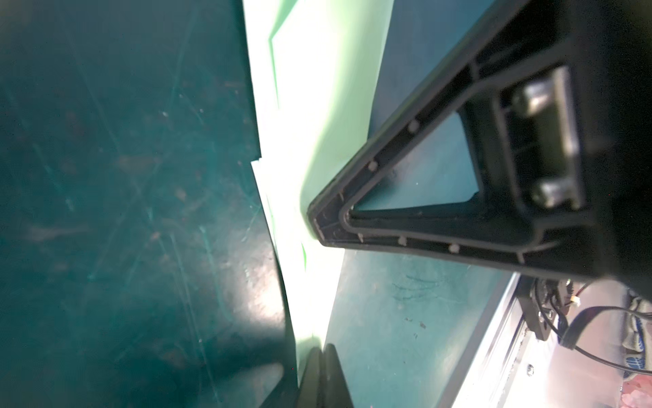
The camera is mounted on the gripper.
1. Say the depth of point 245,377. Measure in centimeters. Tell me briefly.
Looks like 8.1 cm.
2. Can you measure point 332,287 to point 245,377 (centimeters)? Tell me briefly.
About 4.4 cm, straight-line.
3. What's the depth to point 268,57 (centimeters)? Tell me briefly.
Depth: 8.0 cm.
4. What is the distance between the camera and point 190,283 (centimeters)? Tell me briefly.
Maybe 7.2 cm.
5. Report the depth value at point 493,346. Measure in centimeters. Tell me briefly.
About 17.3 cm from the camera.
